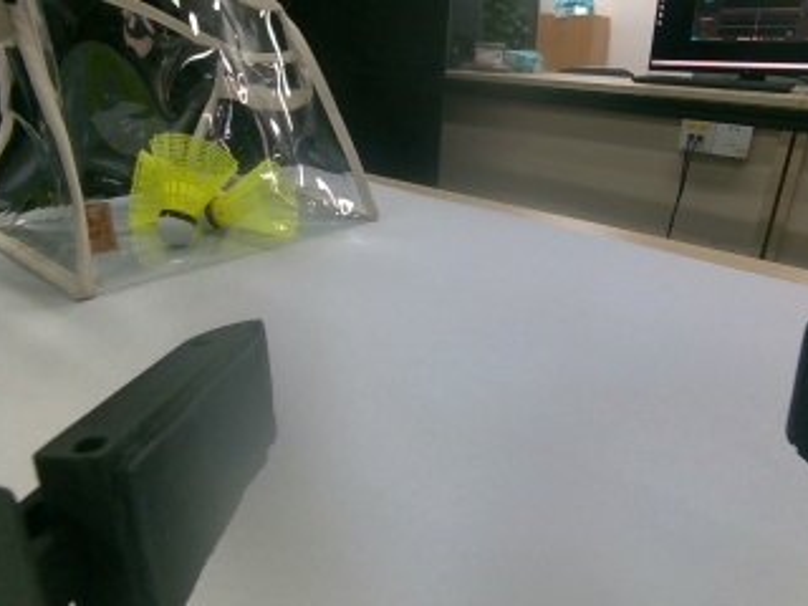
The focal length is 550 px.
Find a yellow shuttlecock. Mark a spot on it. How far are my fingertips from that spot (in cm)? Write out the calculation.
Where the fingertips would meet: pixel (524, 334), depth ~ 11.2 cm
Yellow shuttlecock: pixel (183, 172), depth ~ 41.7 cm
Forward = object depth - fingertip depth = 41.7 - 11.2 = 30.5 cm
Right of the fingertips ~ -23.6 cm
Down from the fingertips ~ -10.5 cm
Distance = sqrt(forward**2 + right**2 + down**2) = sqrt(30.5**2 + (-23.6)**2 + (-10.5)**2) = 40.0 cm
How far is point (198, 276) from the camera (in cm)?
38.1
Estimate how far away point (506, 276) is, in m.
0.402
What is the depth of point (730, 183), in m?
1.435
